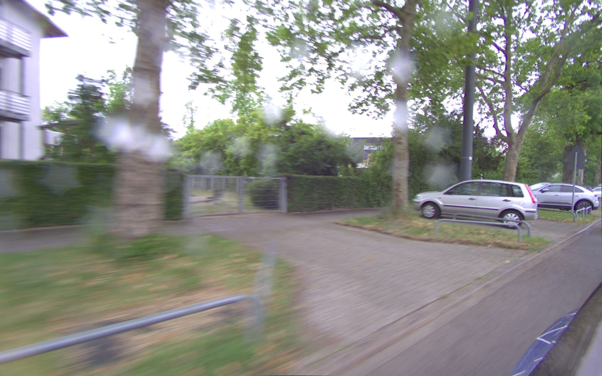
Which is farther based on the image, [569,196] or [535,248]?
[569,196]

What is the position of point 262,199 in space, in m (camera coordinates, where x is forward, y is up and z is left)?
(12.82, -0.58, 1.41)

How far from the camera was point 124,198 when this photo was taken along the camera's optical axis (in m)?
4.64

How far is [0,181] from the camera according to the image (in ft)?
21.2

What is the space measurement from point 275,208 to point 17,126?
1358cm

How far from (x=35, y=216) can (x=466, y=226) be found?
425 inches

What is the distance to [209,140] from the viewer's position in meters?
25.3

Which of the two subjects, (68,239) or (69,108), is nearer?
(68,239)

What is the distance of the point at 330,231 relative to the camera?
7.94 meters

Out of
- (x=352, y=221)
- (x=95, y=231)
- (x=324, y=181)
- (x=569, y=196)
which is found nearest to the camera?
(x=95, y=231)

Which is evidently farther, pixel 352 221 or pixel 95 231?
pixel 352 221

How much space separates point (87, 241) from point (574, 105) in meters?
24.7

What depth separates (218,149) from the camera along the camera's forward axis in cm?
2480

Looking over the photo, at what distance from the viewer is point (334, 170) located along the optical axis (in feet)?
53.8

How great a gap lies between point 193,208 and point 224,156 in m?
14.7

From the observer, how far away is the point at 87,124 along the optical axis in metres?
8.28

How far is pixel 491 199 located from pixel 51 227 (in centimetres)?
1253

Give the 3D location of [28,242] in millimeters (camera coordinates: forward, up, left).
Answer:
(5597, -1012, 4838)

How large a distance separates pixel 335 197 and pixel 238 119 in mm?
9778

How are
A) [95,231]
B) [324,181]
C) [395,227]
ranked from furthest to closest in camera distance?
[324,181], [395,227], [95,231]

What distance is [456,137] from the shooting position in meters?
20.4

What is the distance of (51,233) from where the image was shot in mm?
6380

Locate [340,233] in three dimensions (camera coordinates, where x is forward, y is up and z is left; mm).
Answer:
(7746, -1173, -1073)
